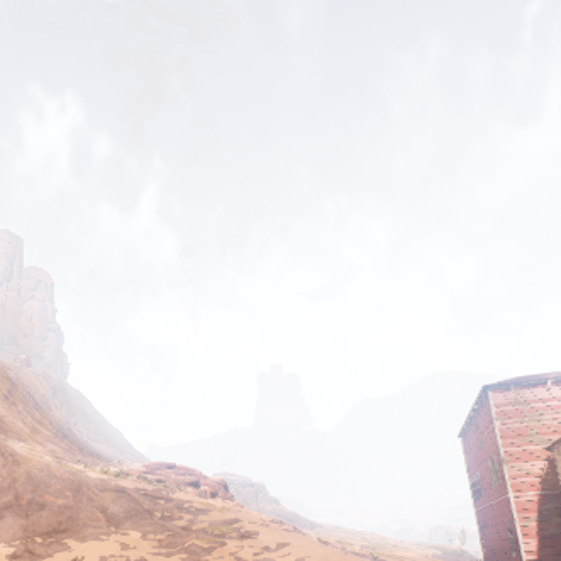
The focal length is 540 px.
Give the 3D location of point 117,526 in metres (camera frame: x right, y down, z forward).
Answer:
(-7.28, 11.06, 21.98)

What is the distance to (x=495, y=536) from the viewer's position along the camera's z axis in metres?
36.0

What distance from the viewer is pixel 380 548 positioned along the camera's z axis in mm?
59687

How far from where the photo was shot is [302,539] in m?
23.3

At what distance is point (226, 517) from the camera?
24493 millimetres

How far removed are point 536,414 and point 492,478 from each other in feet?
18.6

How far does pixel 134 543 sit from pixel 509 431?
21.8m

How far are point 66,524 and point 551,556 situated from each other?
24.6 m

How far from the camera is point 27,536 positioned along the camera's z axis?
759 inches

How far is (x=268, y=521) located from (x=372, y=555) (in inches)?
967

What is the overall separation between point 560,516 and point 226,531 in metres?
18.2

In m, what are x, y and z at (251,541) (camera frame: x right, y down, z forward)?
(-1.22, 11.32, 21.90)

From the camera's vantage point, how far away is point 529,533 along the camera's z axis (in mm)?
29311

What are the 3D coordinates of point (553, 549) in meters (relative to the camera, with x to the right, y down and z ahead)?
(13.91, 14.19, 28.78)

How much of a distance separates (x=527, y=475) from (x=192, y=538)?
1909cm

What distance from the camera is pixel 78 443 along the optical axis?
57613mm

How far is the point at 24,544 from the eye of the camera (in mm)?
18407

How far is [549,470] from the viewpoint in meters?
30.6
